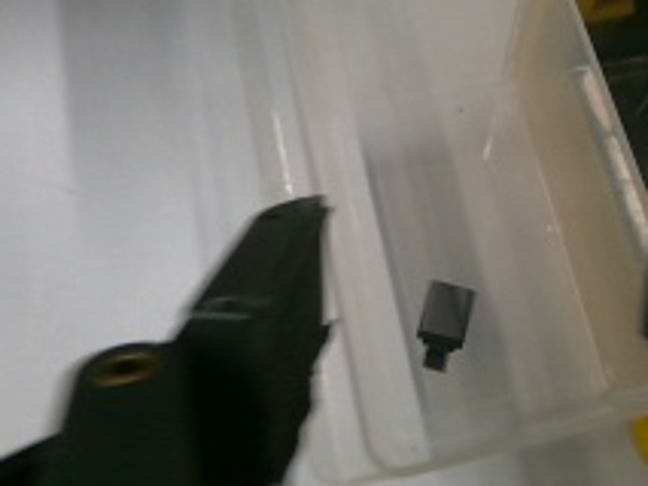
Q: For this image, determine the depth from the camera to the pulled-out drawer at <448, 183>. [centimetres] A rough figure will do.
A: about 24 cm
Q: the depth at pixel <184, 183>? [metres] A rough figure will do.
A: about 0.26 m
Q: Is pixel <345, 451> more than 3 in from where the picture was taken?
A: yep
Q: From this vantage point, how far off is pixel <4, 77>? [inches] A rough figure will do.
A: about 11 in
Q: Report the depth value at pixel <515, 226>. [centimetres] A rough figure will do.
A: about 24 cm
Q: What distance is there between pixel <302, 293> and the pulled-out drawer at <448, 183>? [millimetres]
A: about 169 mm
